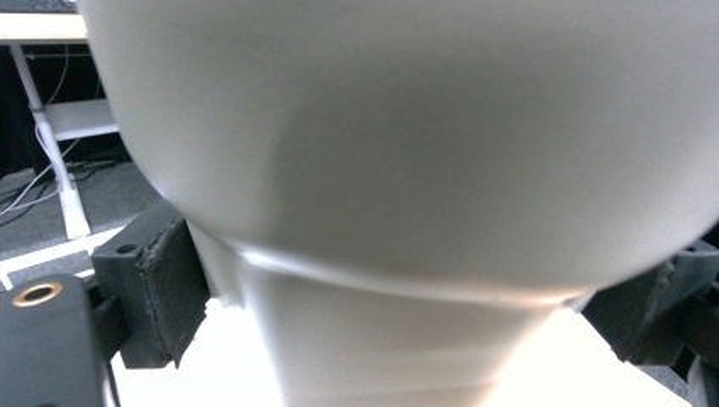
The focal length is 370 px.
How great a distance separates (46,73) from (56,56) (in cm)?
7.9

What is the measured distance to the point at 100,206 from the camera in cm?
146.1

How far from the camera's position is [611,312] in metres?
0.08

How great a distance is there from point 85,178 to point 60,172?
0.20 metres

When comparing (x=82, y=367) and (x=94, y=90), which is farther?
(x=94, y=90)

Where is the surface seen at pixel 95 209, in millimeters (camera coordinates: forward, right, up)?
(1436, -1034, -26)

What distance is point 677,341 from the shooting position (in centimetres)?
7.4

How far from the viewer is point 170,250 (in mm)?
73

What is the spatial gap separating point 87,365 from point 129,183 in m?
1.85

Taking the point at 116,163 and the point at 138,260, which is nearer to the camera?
the point at 138,260

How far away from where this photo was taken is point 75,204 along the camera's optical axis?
54.94 inches

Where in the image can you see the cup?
(406, 170)

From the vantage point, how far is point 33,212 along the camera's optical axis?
136.1cm

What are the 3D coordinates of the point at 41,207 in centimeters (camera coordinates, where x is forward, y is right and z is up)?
(138.9, -120.7, -1.9)

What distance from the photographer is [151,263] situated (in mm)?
68

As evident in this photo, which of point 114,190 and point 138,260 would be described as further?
point 114,190

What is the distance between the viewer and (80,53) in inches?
59.65
